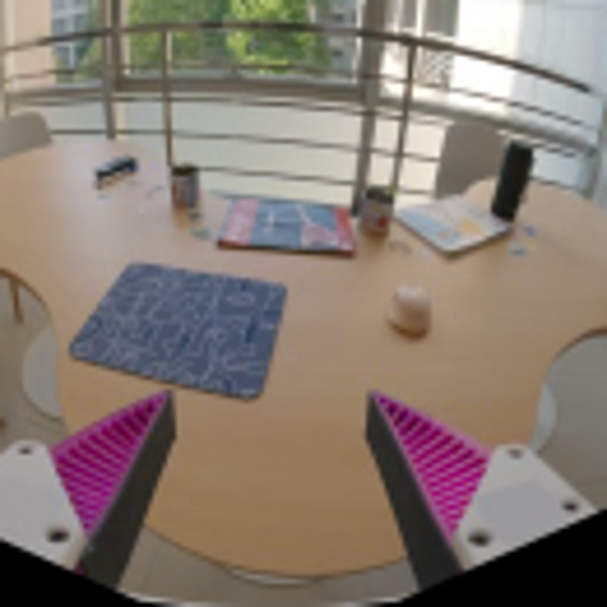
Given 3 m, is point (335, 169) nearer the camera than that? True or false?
true
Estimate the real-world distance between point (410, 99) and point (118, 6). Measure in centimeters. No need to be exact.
It's about 175 cm.
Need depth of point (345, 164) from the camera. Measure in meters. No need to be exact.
I'd estimate 2.17 m.
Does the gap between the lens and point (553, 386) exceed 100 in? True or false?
false
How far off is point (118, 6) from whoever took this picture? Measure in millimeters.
About 1676 mm.
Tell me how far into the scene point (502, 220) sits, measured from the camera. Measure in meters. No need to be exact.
Its depth is about 0.99 m.
